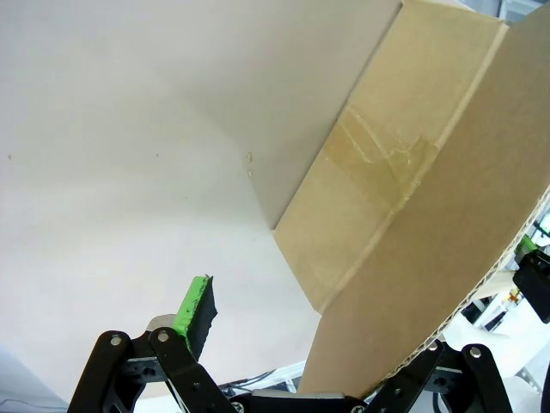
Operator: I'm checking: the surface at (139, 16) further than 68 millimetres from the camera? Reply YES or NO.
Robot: YES.
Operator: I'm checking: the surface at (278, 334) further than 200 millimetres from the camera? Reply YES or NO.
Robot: YES.
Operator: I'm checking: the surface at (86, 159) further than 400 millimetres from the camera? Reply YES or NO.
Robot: NO.
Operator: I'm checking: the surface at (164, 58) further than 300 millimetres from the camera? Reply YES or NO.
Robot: NO.
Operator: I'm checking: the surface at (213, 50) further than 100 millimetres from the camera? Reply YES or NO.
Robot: YES.
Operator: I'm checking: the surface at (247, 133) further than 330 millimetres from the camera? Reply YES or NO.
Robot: NO.
